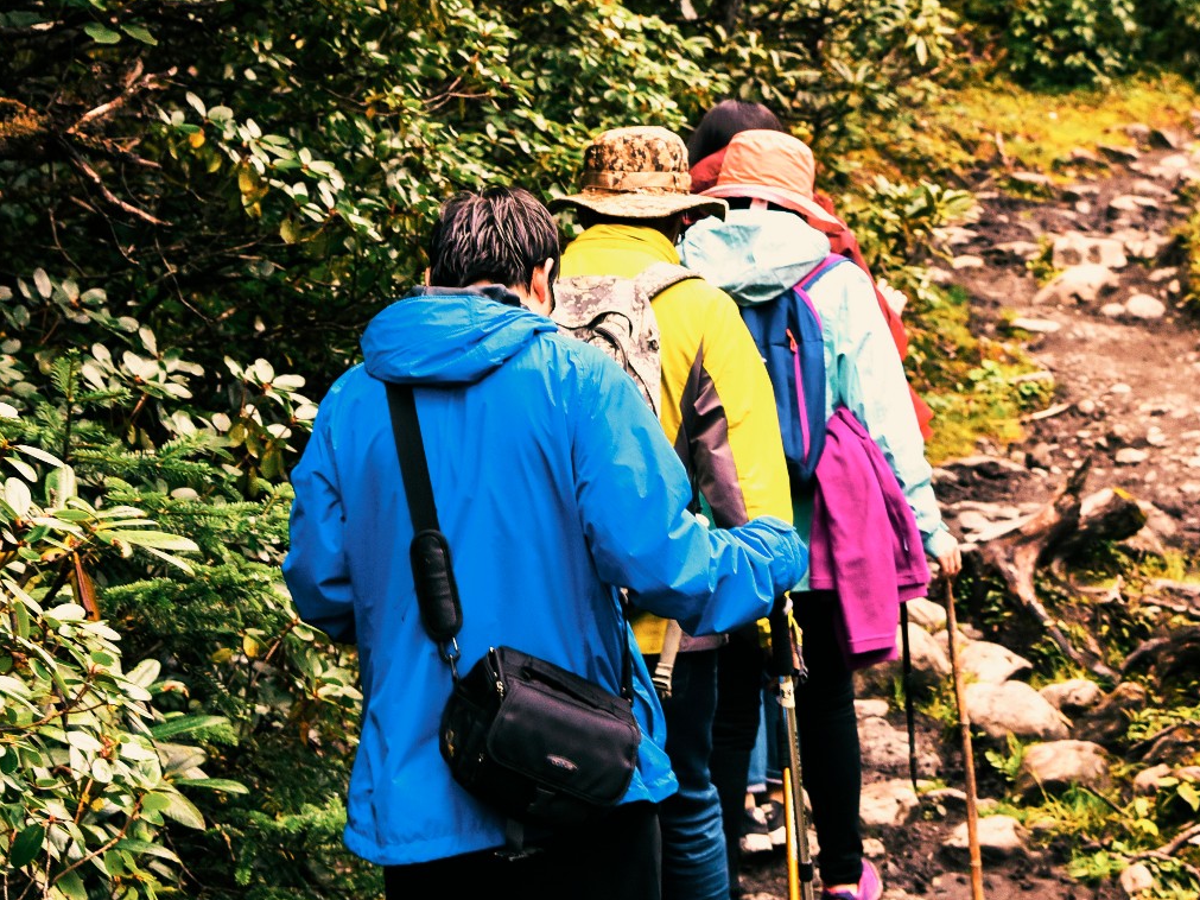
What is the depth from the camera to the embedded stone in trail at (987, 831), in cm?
625.4
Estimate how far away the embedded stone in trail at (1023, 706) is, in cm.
696.1
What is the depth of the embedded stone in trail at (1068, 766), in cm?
664.1
